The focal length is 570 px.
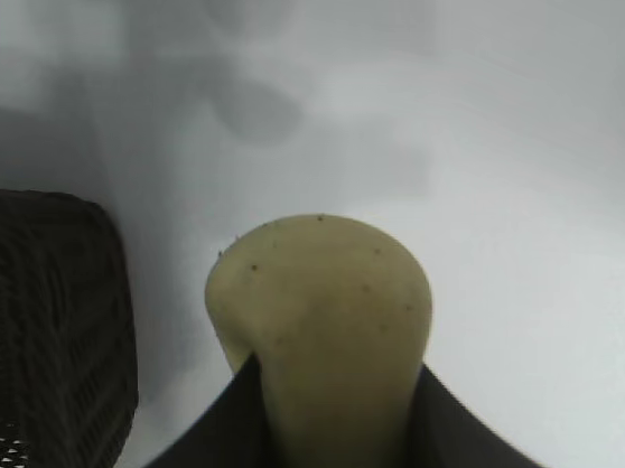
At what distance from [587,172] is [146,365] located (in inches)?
9.11

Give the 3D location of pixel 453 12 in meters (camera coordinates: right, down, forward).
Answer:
(0.060, -0.094, 0.245)

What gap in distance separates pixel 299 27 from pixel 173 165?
8.9 cm

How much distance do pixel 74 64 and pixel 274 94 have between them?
10.2cm

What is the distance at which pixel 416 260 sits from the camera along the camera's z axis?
0.865 feet

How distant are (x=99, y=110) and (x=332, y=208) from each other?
0.410 feet

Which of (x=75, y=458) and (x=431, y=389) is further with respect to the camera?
(x=75, y=458)

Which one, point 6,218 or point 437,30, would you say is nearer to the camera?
point 6,218

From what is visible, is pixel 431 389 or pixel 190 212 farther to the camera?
pixel 190 212

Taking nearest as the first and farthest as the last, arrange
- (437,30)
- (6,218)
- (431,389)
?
(431,389), (6,218), (437,30)

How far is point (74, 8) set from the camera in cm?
27.9

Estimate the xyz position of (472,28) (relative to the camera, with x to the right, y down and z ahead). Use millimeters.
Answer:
(68, -87, 244)

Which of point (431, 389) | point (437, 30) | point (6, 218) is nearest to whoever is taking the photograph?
point (431, 389)

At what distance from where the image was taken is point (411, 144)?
0.256 m

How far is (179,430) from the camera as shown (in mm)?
83

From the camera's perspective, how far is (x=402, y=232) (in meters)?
0.263

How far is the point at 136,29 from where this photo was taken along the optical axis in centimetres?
27.5

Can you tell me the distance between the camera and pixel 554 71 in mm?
240

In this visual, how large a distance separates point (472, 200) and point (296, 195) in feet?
0.264

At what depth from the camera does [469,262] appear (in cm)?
25.9

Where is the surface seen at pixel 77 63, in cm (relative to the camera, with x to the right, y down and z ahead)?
(-11.4, -8.3, 28.3)

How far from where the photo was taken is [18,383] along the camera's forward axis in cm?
20.0

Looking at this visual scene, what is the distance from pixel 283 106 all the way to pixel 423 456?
21.0cm
